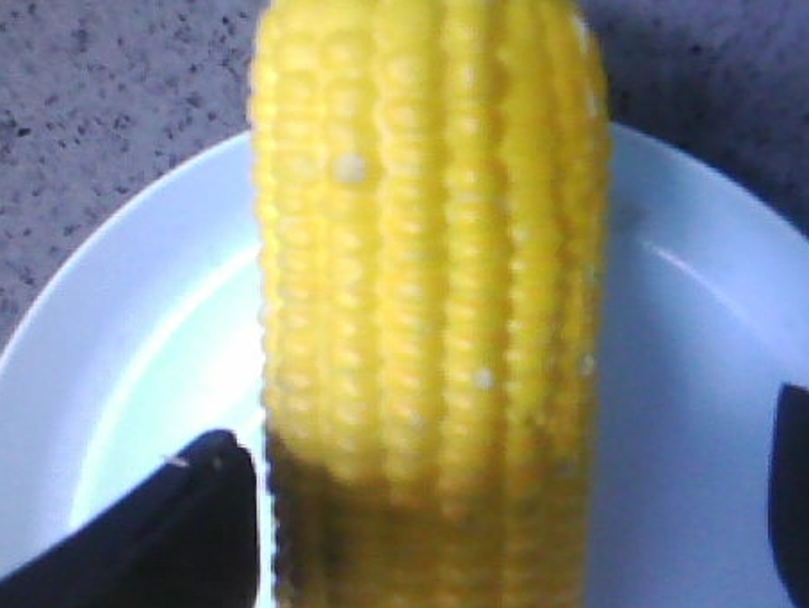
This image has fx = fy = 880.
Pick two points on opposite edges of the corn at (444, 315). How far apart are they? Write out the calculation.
Actual size ~ 4.5 cm
Edges: (262, 315), (597, 315)
Size in the image = 597 - 262 = 335 px
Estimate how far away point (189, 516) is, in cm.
9.4
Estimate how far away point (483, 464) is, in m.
0.11
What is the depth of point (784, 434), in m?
0.12
